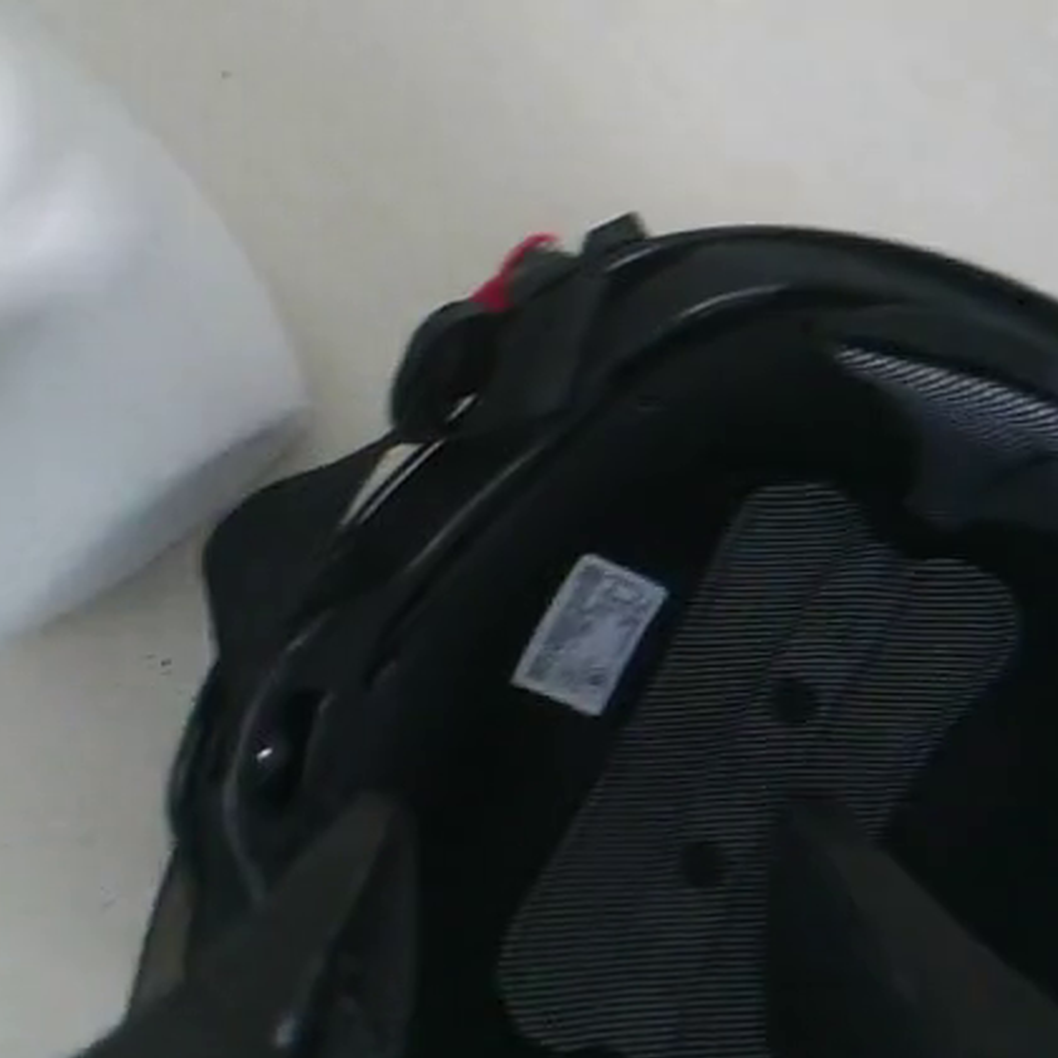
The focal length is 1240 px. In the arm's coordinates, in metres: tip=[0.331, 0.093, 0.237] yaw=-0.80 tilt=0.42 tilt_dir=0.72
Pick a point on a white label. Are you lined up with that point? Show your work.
White label: at (593, 633)
Spot straight below the gripper: (562, 724)
Error right in the image: about 0.007 m
Error up in the image: about 0.024 m
Image right, in the arm's axes = (cos(yaw), sin(yaw)) = (cos(-0.80), sin(-0.80)) = (0.697, -0.717)
Image up, in the arm's axes = (-sin(yaw), cos(yaw)) = (0.717, 0.697)
Move = error right * image right + error up * image up = 0.007 * (0.697, -0.717) + 0.024 * (0.717, 0.697) = (0.022, 0.012) m
Target = tip + move = (0.331, 0.093) + (0.022, 0.012) = (0.353, 0.105) m
Distance to move = sqrt(0.022^2 + 0.012^2) = 0.025 m
Lined up (within 0.02 m)? 0.025 >= 0.02, so no
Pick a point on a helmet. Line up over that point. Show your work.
Helmet: at (1008, 656)
Spot straight below the gripper: (562, 724)
Error right in the image: about 0.108 m
Error up in the image: about 0.021 m
Image right, in the arm's axes = (cos(yaw), sin(yaw)) = (cos(-0.80), sin(-0.80)) = (0.697, -0.717)
Image up, in the arm's axes = (-sin(yaw), cos(yaw)) = (0.717, 0.697)
Move = error right * image right + error up * image up = 0.108 * (0.697, -0.717) + 0.021 * (0.717, 0.697) = (0.090, -0.063) m
Target = tip + move = (0.331, 0.093) + (0.090, -0.063) = (0.421, 0.030) m
Distance to move = sqrt(0.090^2 + (-0.063)^2) = 0.110 m
Lined up before moving (within 0.02 m)? 0.110 >= 0.02, so no
